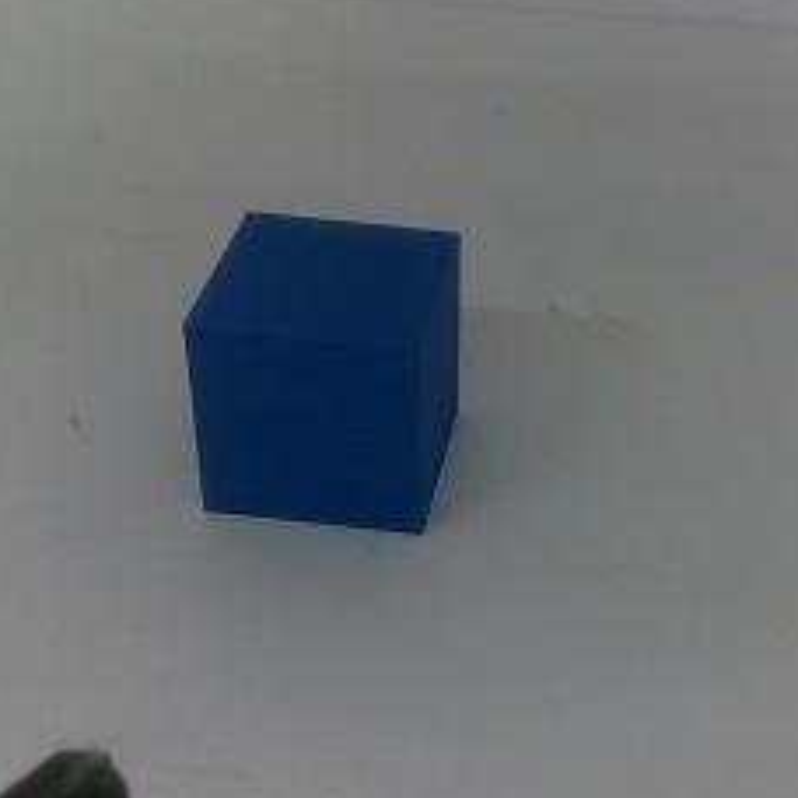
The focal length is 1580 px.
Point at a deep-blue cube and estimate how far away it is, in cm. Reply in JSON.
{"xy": [320, 327], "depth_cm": 34.1}
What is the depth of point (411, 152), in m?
0.524
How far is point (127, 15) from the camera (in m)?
0.597
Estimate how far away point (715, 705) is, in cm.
33.2
